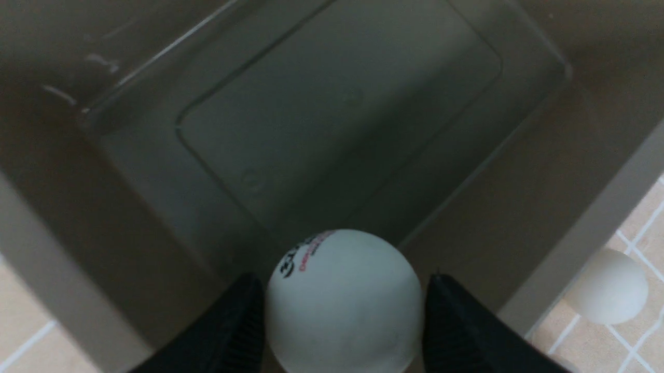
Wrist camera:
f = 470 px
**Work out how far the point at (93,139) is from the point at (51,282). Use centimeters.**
That's roughly 12.0 centimeters.

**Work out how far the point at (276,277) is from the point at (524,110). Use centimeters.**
That's roughly 23.4 centimeters.

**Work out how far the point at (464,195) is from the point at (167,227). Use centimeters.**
That's roughly 16.3 centimeters.

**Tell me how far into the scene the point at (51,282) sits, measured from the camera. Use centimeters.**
Close to 13.6 centimeters.

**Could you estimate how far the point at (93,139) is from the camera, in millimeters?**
Roughly 236 millimeters from the viewpoint.

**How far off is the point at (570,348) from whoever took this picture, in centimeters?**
Maybe 26.8 centimeters.

